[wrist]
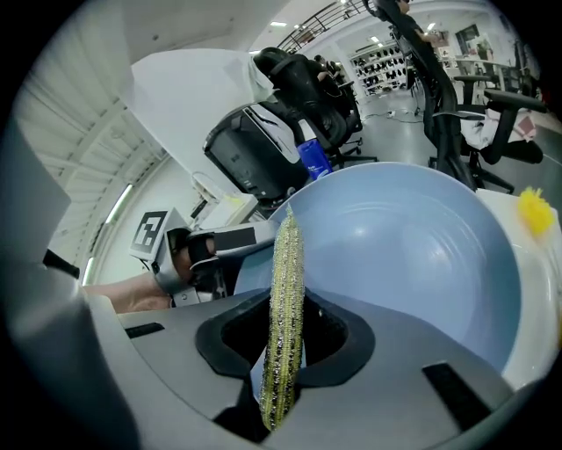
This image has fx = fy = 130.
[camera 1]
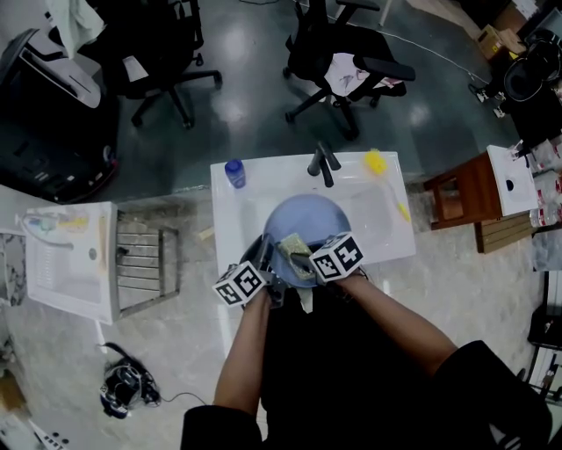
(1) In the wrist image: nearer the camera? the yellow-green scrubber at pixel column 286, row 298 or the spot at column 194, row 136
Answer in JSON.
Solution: {"estimate": "yellow-green scrubber at pixel column 286, row 298"}
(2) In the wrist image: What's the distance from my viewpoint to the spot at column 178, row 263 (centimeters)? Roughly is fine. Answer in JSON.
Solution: {"estimate_cm": 11}
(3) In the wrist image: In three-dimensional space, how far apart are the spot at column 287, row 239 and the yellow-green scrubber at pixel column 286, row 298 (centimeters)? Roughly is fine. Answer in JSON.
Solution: {"estimate_cm": 4}
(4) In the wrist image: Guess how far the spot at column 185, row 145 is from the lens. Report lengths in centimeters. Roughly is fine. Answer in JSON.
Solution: {"estimate_cm": 110}
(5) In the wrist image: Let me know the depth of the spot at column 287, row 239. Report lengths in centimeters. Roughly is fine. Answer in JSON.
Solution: {"estimate_cm": 9}
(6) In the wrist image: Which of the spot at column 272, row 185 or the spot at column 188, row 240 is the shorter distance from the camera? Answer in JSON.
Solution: {"estimate": "spot at column 188, row 240"}
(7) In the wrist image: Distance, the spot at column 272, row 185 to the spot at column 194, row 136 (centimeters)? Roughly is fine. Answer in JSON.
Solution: {"estimate_cm": 107}
